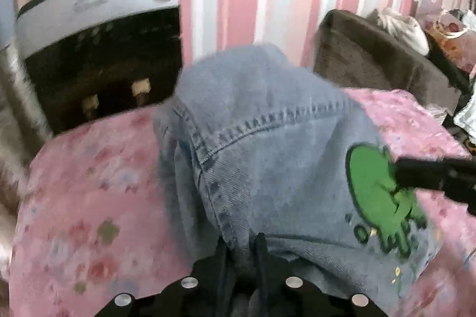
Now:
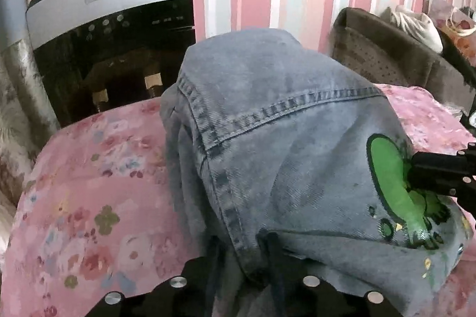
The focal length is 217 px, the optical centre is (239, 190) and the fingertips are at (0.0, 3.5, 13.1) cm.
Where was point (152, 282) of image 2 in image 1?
[154, 286]
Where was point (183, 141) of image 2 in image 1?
[178, 158]
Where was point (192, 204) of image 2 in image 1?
[188, 214]
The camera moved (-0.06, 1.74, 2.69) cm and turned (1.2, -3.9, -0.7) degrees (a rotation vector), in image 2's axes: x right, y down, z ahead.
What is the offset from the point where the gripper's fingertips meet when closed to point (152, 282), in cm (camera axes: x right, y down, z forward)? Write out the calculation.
Match in image 1: (154, 286)
Lens distortion: too large to triangulate
Depth ~ 13.8 cm
Right of the camera ~ -6.3 cm
Down from the camera ~ 6.7 cm
Offset = (right, down, depth) - fingertips = (-6.3, 6.7, 13.8) - (0.0, 3.5, 13.1) = (-6.3, 3.2, 0.7) cm
If I closed now, would that point be between the fingertips? no
